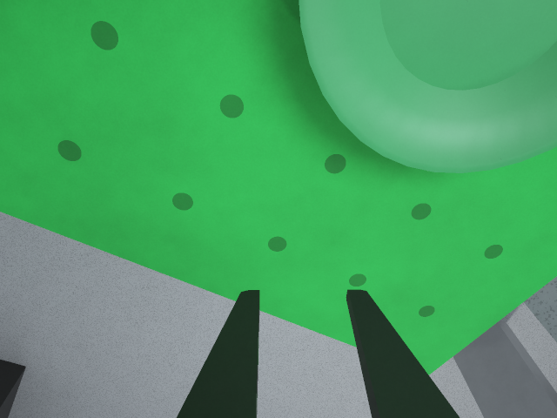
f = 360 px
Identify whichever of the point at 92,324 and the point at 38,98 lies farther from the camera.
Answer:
The point at 92,324
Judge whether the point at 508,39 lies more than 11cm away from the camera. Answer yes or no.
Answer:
Yes
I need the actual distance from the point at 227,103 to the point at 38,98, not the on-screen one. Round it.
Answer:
Approximately 8cm
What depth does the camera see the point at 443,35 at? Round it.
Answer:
Approximately 14cm
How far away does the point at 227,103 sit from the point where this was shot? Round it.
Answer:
Approximately 16cm
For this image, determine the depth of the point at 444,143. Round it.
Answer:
Approximately 16cm
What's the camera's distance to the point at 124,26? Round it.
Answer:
Approximately 14cm
